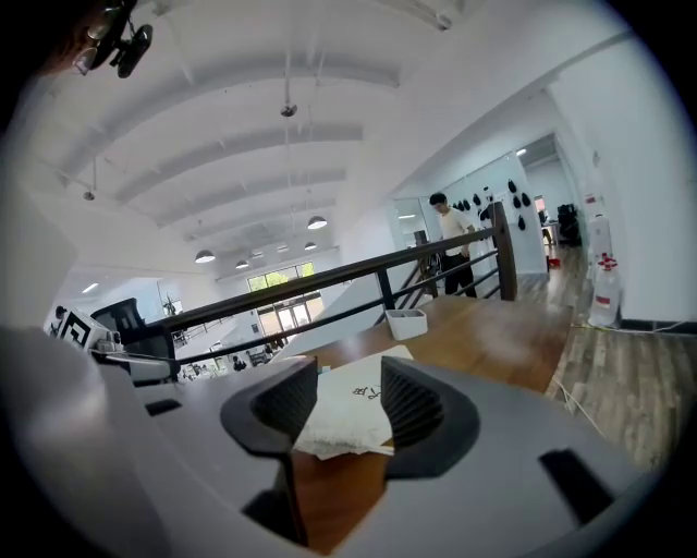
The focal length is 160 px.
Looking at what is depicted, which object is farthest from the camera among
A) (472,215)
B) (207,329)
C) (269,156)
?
(207,329)

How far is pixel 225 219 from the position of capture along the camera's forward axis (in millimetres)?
4292

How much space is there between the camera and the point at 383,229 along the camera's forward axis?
393.8 cm

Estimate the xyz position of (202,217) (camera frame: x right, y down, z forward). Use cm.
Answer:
(-417.2, -168.4, 364.5)

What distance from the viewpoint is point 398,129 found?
2106 mm

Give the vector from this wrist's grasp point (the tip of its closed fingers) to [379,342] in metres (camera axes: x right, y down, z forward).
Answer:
(0.120, 0.181, 0.440)

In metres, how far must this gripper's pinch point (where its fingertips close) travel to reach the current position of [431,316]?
0.63

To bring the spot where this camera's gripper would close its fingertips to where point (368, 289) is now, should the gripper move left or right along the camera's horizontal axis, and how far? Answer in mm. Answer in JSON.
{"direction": "right", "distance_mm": 335}

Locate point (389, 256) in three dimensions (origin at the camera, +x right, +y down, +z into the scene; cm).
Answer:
(23.1, -10.7, 88.5)

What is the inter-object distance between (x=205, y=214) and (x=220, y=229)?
2.663 feet

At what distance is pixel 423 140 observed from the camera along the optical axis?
5.905 ft

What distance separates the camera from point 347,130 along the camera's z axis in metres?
2.78

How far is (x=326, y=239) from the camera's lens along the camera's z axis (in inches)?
269.24

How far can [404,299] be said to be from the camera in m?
2.63

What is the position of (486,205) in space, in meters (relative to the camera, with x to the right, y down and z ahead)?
(3.050, -1.553, 2.803)

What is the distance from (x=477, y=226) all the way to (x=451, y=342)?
4.12 m

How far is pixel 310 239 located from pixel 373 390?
22.179 feet

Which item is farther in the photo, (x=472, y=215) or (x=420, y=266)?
(x=472, y=215)

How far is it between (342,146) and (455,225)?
307.8 centimetres

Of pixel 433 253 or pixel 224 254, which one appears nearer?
pixel 433 253

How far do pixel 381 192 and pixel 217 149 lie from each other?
132.86 inches

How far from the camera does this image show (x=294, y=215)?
5.60 m

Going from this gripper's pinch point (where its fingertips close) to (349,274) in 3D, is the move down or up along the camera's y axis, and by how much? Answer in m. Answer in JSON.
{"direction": "up", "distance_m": 0.063}

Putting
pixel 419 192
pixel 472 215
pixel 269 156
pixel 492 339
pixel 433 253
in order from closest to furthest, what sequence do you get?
pixel 492 339, pixel 433 253, pixel 269 156, pixel 472 215, pixel 419 192

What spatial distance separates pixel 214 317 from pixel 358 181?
4.30 metres

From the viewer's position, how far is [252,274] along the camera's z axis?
6.08 meters

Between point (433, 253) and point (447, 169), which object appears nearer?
point (433, 253)
